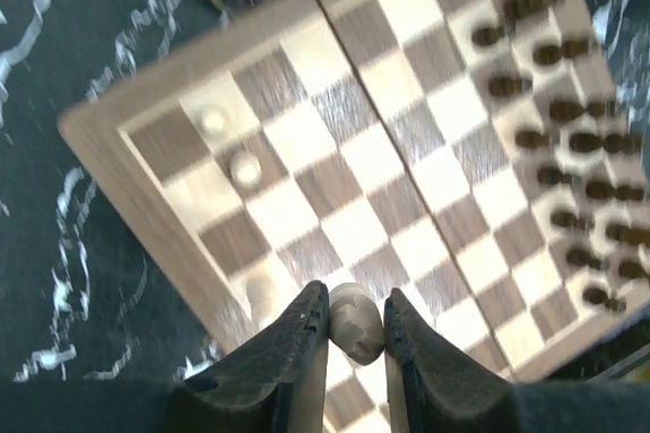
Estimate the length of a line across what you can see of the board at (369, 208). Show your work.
Real span ≈ 28.5 cm
Edge pixels: (190, 305), (609, 79)
Span in the image = sqrt((609 - 190)^2 + (305 - 79)^2) = 476 px
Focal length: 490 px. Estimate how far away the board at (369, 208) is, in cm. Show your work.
Depth = focal length * real span / span in the image = 490 * 28.5 / 476 = 29.3 cm
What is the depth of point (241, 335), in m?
0.28
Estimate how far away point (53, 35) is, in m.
0.25
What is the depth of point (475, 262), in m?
0.30
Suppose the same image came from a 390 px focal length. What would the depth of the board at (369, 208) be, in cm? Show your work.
Depth = focal length * real span / span in the image = 390 * 28.5 / 476 = 23.4 cm
